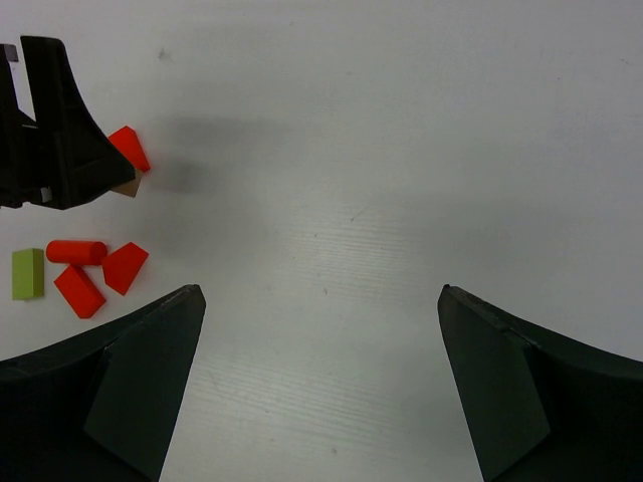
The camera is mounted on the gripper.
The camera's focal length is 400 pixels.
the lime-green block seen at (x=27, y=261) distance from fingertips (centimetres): 38.2
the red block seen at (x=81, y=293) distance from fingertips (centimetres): 32.4
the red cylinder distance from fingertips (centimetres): 31.3
